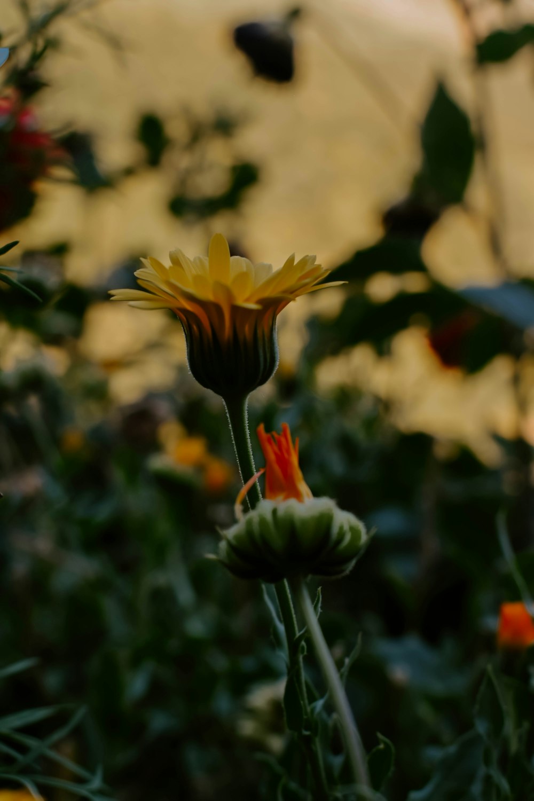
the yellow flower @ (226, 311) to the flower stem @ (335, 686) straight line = 77 mm.
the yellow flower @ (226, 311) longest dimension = 47 mm.
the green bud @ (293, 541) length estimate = 29 mm.
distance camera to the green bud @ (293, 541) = 217 mm.
